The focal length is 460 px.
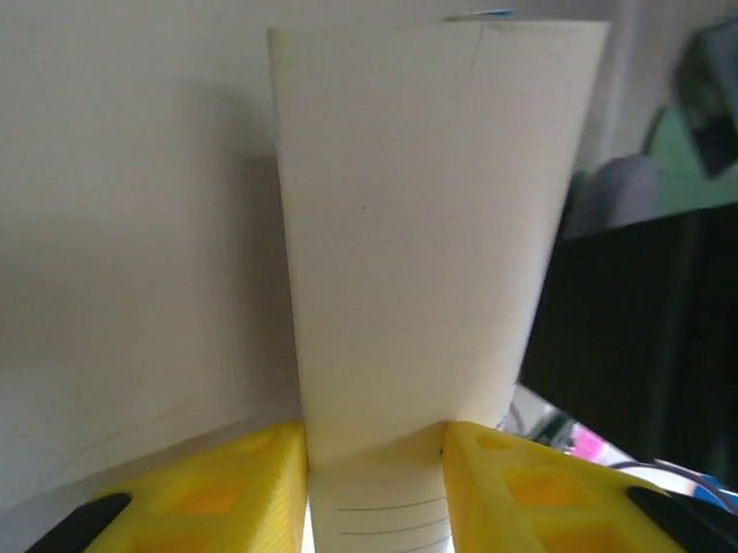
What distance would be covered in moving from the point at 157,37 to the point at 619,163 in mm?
210

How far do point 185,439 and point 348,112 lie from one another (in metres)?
0.070

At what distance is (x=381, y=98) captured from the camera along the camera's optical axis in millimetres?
59

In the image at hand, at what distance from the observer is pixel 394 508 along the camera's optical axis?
0.097m

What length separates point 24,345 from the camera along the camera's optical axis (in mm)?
62

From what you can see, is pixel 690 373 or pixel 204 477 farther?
pixel 690 373

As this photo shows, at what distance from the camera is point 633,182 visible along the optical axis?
20.6 centimetres

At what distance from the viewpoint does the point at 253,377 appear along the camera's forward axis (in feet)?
0.321

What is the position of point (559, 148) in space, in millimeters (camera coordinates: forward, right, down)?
(69, 29, -20)

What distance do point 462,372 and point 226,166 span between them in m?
0.056

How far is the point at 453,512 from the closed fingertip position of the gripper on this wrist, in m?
0.019

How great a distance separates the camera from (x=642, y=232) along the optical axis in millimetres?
103

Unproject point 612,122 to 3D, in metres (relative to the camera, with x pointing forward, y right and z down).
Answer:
(0.244, 0.132, -0.083)

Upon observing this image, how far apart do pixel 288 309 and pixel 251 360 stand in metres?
0.013

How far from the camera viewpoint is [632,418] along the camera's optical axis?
0.104m

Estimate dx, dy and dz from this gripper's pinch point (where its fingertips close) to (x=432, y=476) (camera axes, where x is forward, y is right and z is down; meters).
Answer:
(0.002, 0.012, 0.007)

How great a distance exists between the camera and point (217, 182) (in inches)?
3.05

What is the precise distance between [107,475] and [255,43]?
3.08 inches

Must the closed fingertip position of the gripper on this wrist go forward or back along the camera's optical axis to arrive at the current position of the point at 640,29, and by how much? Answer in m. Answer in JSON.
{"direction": "forward", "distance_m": 0.139}

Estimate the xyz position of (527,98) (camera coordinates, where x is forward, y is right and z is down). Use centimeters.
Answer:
(6.2, 2.2, -2.5)

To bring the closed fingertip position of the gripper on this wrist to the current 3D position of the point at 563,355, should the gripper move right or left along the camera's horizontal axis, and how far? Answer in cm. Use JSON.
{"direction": "right", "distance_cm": 4.6}

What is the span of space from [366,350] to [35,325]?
1.93 inches

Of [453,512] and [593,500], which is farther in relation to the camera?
[453,512]

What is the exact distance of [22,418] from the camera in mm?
65
